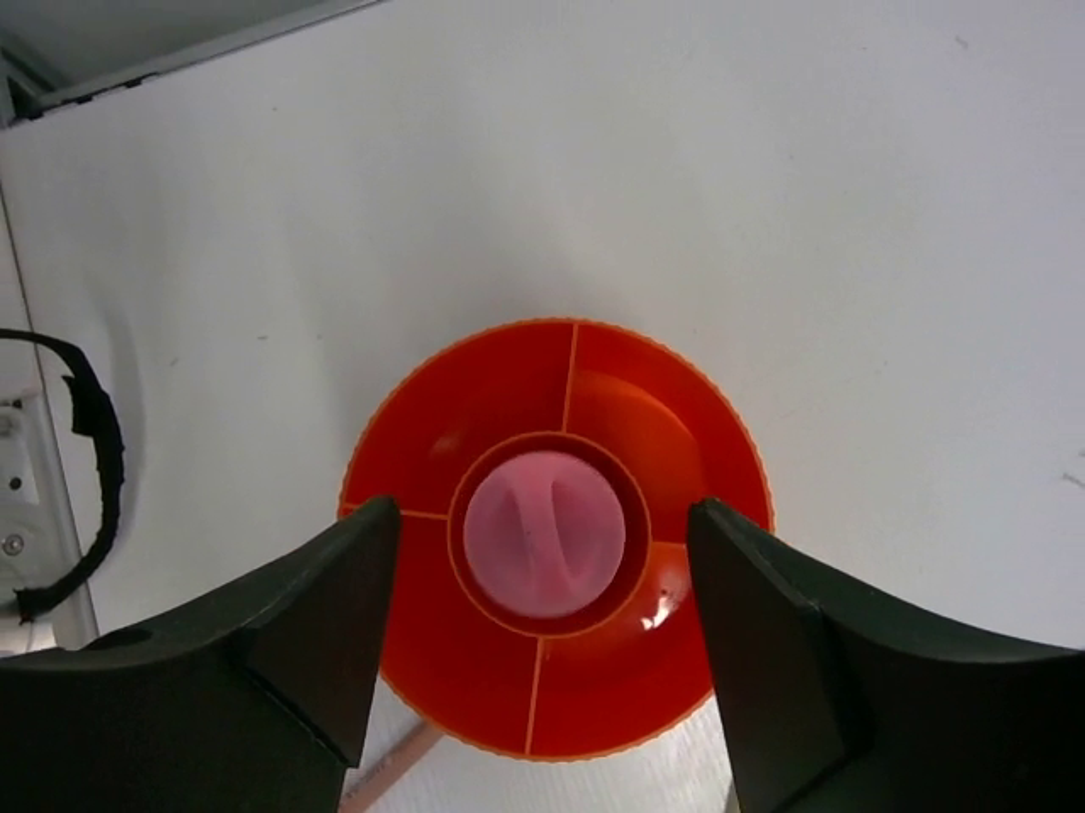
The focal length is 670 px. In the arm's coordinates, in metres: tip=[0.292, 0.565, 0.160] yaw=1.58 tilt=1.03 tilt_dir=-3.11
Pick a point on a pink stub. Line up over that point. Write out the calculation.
Pink stub: pixel (545, 524)
Spot straight below the gripper: (546, 514)
Offset right in the picture ≈ 0.000 m
Offset up in the picture ≈ -0.003 m
Picture right, in the arm's axes = (cos(yaw), sin(yaw)) = (cos(1.58), sin(1.58)) = (-0.009, 1.000)
Picture up, in the arm's axes = (-sin(yaw), cos(yaw)) = (-1.000, -0.009)
Move = offset right × picture right + offset up × picture up = 0.000 × (-0.009, 1.000) + (-0.003) × (-1.000, -0.009) = (0.003, 0.000) m
Goal = tip + move = (0.292, 0.565) + (0.003, 0.000) = (0.295, 0.565) m
Distance to move = √(0.003² + 0.000²) = 0.003 m
Already lined up (within 0.02 m)? 0.003 < 0.02, so yes
